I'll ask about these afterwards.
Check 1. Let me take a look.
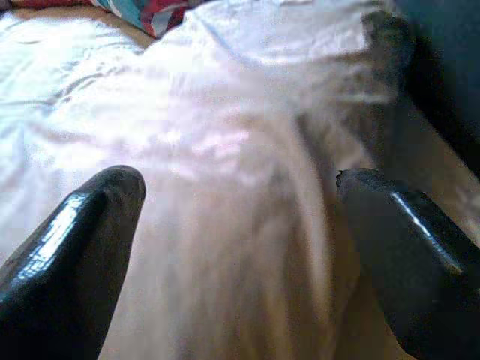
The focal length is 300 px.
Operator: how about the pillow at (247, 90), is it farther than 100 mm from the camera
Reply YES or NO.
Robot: YES.
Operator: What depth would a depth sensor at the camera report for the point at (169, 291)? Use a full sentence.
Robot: Along the camera's viewing axis, the point at (169, 291) is 159 mm out.
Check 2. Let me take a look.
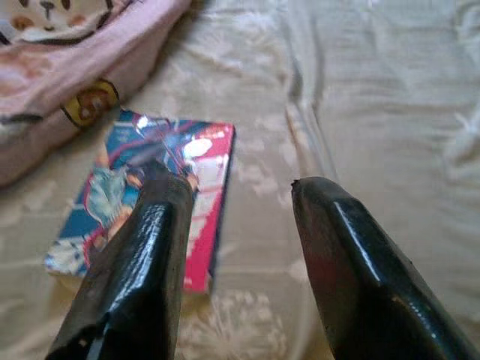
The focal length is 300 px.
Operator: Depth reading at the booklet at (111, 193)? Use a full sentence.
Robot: In this image, the depth of the booklet at (111, 193) is roughly 321 mm.
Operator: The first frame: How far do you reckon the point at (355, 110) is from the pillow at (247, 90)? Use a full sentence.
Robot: As the crow flies, the point at (355, 110) to the pillow at (247, 90) is 101 mm.
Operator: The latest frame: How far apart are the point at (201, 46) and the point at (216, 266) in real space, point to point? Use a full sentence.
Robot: distance from the point at (201, 46) to the point at (216, 266) is roughly 367 mm
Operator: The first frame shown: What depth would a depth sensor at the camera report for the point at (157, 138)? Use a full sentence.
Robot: The point at (157, 138) sits 266 mm from the camera.
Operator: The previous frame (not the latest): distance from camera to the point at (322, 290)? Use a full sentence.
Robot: The range from the camera to the point at (322, 290) is 161 mm.
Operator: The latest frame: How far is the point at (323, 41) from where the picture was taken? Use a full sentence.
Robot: By my estimate, the point at (323, 41) is 492 mm from the camera.
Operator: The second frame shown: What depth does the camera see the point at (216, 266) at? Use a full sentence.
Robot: The camera depth at the point at (216, 266) is 277 mm.
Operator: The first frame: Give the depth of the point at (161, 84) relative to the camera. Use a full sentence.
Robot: The depth of the point at (161, 84) is 346 mm.
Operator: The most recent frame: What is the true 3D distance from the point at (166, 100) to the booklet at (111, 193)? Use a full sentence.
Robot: Taking depth into account, the point at (166, 100) and the booklet at (111, 193) are 160 mm apart.
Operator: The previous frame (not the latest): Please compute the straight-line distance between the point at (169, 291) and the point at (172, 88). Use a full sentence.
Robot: Between the point at (169, 291) and the point at (172, 88), the distance is 238 mm.
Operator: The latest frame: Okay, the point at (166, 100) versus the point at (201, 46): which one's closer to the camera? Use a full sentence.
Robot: Of the point at (166, 100) and the point at (201, 46), the camera is closer to the point at (166, 100).
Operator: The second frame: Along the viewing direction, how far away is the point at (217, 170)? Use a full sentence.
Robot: The point at (217, 170) has a depth from the camera of 337 mm.
